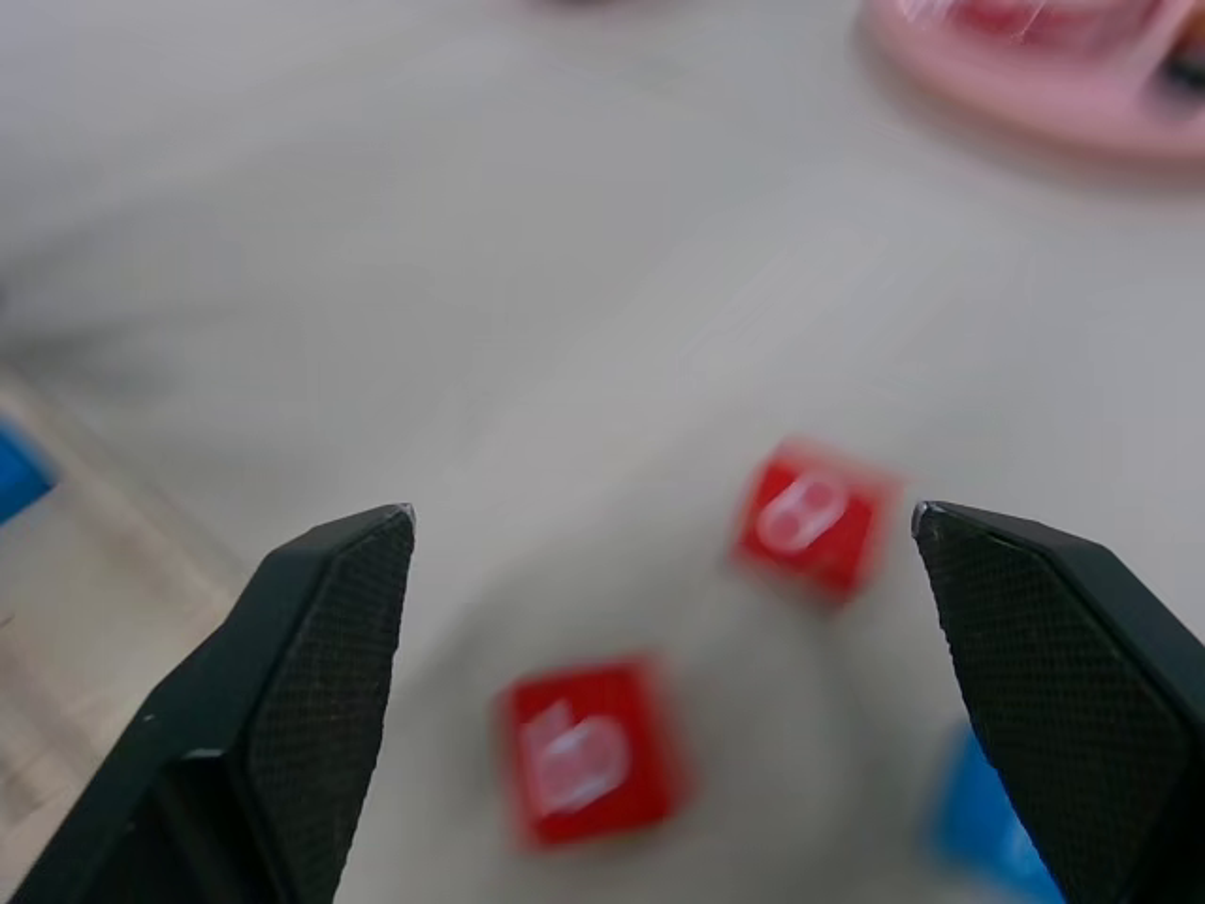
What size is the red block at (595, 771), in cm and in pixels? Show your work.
True size ≈ 3.1 cm
Endpoints: (575, 668), (607, 833)
Size in pixels = √((607 - 575)² + (833 - 668)²) = 168 px
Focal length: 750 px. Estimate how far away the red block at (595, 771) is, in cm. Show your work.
Depth = focal length × true size / size in pixels = 750 × 3.1 / 168 = 13.8 cm
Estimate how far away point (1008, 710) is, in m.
0.08
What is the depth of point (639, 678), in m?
0.15
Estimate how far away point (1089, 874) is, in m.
0.07
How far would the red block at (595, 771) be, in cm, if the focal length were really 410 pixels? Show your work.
Depth = focal length × true size / size in pixels = 410 × 3.1 / 168 = 7.6 cm
